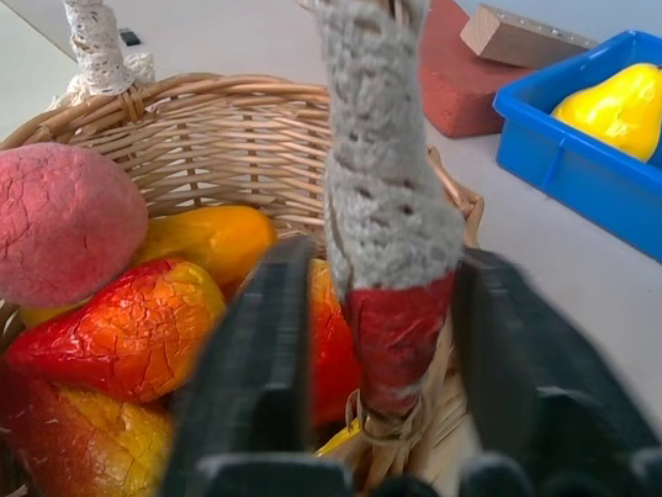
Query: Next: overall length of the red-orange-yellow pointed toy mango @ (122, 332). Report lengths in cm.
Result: That's around 6 cm.
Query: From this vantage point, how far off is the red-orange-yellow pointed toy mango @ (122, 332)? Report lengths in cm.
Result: About 15 cm.
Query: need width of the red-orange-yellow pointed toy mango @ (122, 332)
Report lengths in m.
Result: Around 0.04 m, I'd say.
